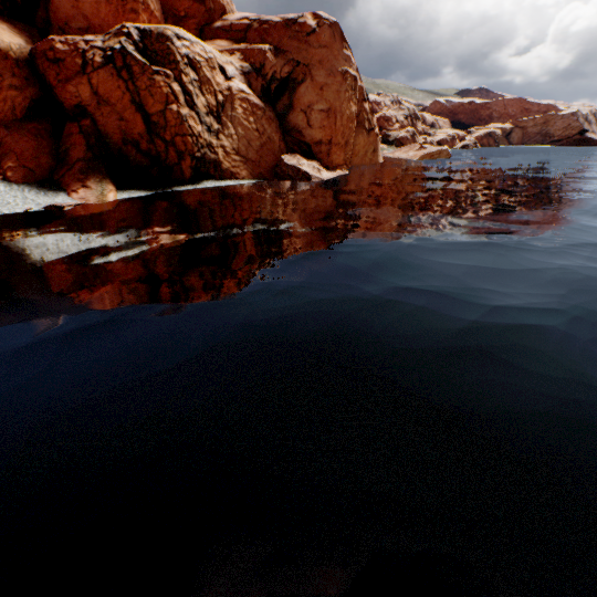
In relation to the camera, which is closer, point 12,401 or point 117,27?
point 12,401

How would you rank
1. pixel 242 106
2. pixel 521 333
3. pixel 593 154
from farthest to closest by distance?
pixel 593 154, pixel 242 106, pixel 521 333

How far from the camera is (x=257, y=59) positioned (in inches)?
1829

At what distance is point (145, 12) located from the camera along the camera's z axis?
42932mm

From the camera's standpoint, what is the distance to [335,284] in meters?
15.8

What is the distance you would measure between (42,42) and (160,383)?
143ft

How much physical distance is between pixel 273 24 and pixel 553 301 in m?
51.3

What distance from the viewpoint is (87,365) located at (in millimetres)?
10837

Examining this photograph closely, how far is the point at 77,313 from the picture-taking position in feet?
45.2

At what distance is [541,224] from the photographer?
78.0ft

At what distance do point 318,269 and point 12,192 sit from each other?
31.5 metres

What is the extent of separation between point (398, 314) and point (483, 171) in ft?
147

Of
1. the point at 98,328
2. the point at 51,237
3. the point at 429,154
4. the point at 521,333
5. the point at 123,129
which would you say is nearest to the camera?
the point at 521,333

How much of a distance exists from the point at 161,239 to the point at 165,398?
15.3m

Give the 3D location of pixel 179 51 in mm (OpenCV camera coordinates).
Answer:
(-12686, -26398, 38740)

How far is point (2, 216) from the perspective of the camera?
2911 cm

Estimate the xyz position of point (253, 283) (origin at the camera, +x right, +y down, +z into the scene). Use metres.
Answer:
(-2.01, -0.66, 16.04)

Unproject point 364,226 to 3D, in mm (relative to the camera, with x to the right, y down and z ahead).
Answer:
(4544, -4974, 24398)

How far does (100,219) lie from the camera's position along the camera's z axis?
27566 millimetres

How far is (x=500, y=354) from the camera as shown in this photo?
35.3ft

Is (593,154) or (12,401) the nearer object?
(12,401)

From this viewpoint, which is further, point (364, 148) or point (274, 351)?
point (364, 148)

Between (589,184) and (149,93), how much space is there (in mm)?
47818
